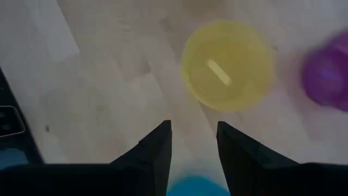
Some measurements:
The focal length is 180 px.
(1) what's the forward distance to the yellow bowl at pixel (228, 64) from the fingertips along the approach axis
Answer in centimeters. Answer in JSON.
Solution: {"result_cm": 17.4}
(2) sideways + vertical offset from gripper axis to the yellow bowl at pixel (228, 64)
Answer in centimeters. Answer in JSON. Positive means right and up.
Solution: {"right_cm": 7.1, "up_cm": 1.0}
